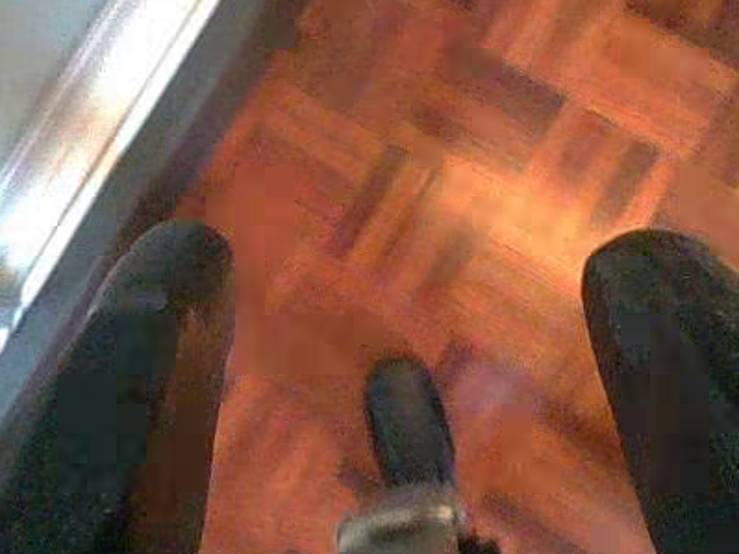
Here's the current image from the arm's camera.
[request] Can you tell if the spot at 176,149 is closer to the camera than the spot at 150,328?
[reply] no
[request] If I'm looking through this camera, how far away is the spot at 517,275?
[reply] 67.6 centimetres
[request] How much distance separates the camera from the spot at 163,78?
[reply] 59.2 centimetres
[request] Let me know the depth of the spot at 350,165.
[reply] 68.9 centimetres
